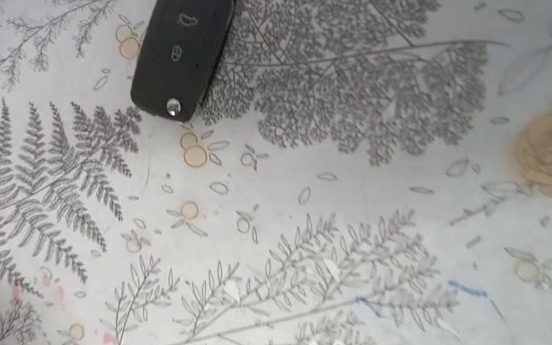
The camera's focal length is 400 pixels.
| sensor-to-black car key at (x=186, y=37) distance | 16.7cm |
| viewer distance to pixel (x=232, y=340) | 18.4cm |
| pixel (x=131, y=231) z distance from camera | 18.8cm |
